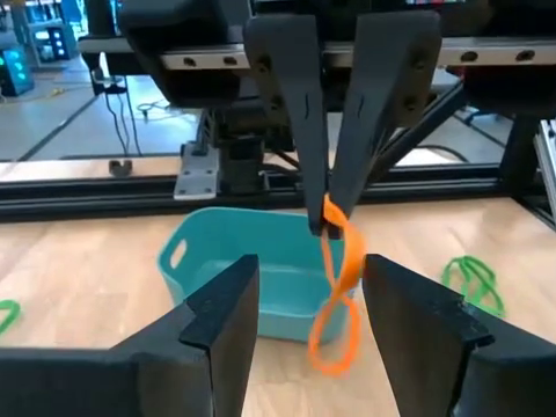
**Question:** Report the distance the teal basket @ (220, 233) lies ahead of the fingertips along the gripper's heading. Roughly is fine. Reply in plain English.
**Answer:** The forward distance from the fingertips along the approach axis to the teal basket is 9 inches.

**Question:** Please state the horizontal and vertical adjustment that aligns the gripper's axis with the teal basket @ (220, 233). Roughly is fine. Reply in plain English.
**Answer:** Aligning the claw with the teal basket @ (220, 233) in the gripper frame takes 3 inches left and 3 inches down.

